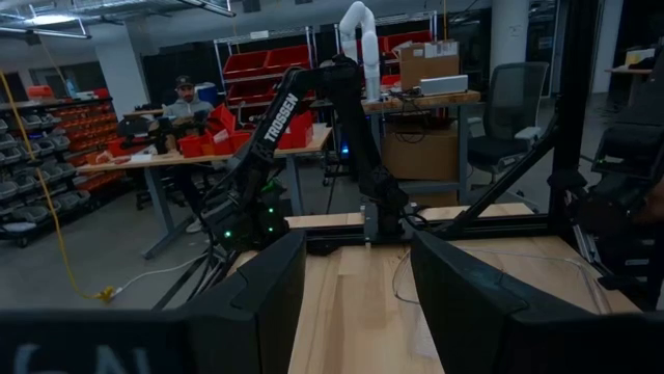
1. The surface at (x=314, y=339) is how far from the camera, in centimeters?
Estimated at 52.7 cm.
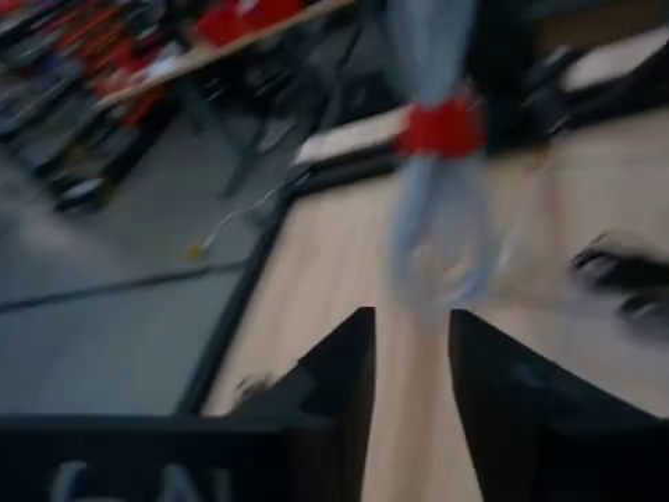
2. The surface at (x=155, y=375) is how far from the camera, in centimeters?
Estimated at 200.9 cm.
